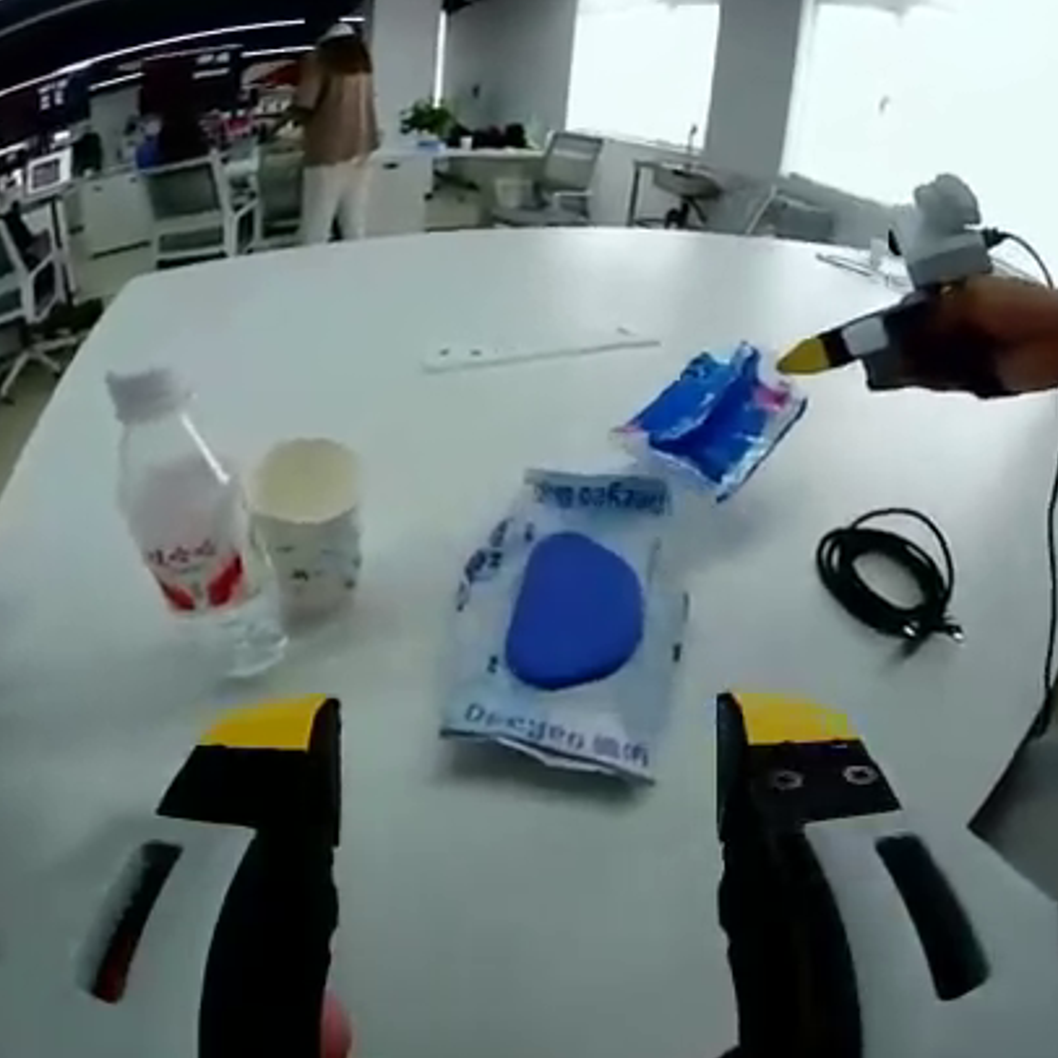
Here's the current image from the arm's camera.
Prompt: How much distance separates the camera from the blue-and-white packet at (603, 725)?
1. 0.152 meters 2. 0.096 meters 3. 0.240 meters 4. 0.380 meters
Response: 3. 0.240 meters

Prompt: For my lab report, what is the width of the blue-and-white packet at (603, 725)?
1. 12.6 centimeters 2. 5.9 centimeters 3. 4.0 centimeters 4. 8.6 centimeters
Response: 1. 12.6 centimeters

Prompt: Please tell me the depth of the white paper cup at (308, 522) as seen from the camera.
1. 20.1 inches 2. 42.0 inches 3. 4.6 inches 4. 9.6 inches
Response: 4. 9.6 inches

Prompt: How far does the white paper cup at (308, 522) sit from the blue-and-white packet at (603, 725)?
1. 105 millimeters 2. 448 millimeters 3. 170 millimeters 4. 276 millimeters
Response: 3. 170 millimeters

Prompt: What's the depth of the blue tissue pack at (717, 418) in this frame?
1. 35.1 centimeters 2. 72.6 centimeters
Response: 1. 35.1 centimeters

